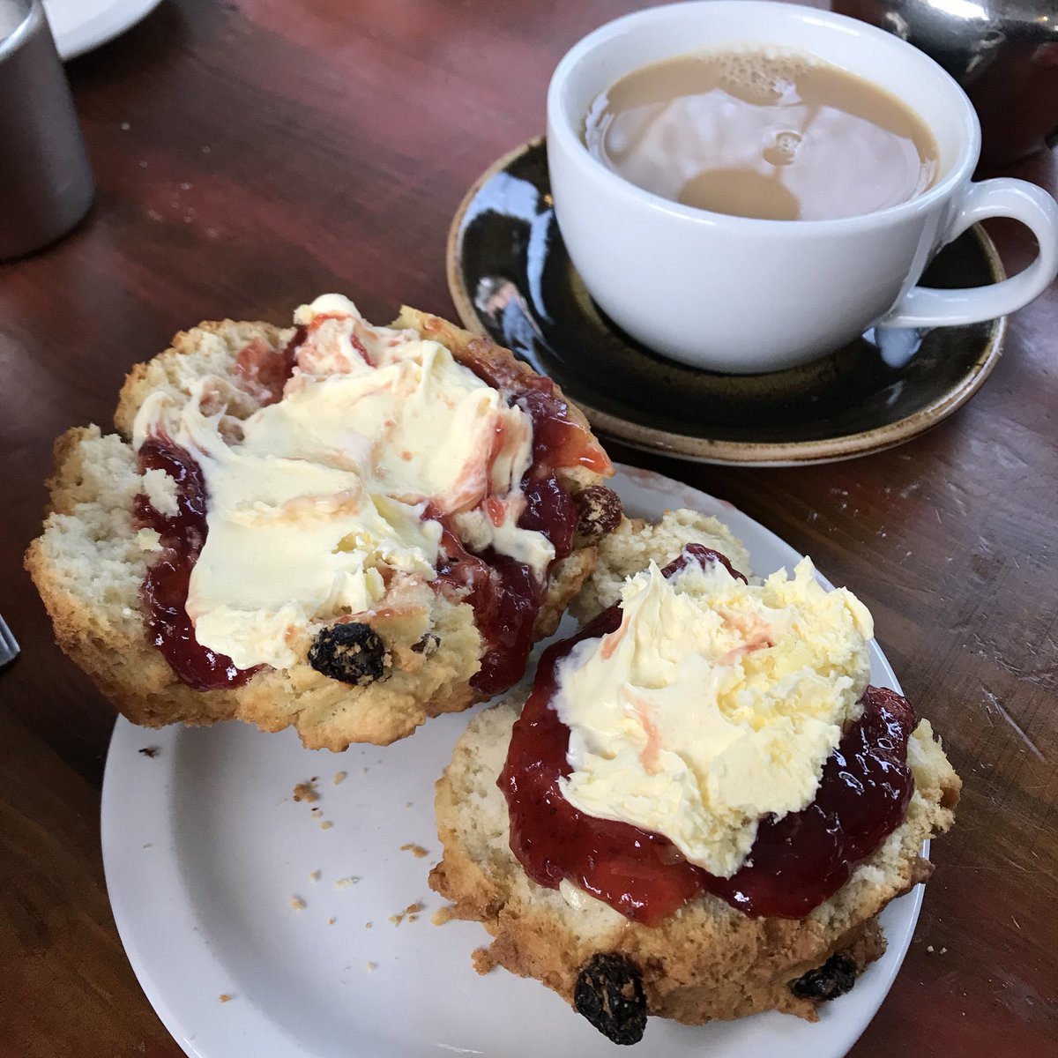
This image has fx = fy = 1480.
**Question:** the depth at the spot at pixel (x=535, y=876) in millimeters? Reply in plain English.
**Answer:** Somewhere near 239 mm.

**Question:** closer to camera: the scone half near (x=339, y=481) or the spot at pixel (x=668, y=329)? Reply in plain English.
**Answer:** The scone half near (x=339, y=481) is closest.

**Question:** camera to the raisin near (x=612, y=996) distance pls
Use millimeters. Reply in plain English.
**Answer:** Somewhere near 226 mm.

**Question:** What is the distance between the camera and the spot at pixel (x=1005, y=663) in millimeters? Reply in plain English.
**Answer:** About 281 mm from the camera.

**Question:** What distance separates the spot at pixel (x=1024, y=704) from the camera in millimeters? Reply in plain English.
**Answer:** Approximately 276 mm.

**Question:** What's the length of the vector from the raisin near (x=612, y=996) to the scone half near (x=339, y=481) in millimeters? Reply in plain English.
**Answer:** My estimate is 94 mm.

